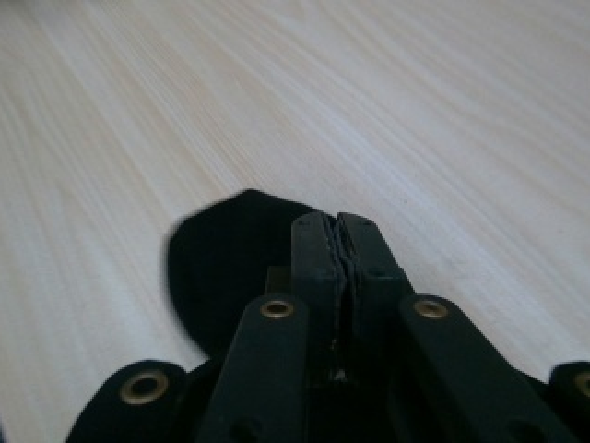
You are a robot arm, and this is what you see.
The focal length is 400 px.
The surface at (198, 189) is at a depth of 0.205 meters.
The surface at (109, 23) is farther from the camera than the surface at (408, 54) by 0.038 meters.
The vector from the surface at (408, 54) to the surface at (198, 189) has a length of 0.139 meters.
Of the surface at (194, 174) and the surface at (244, 272), the camera is closer to the surface at (244, 272).
